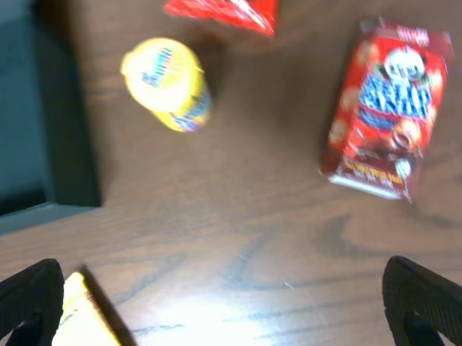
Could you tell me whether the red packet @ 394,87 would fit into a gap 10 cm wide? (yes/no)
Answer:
yes
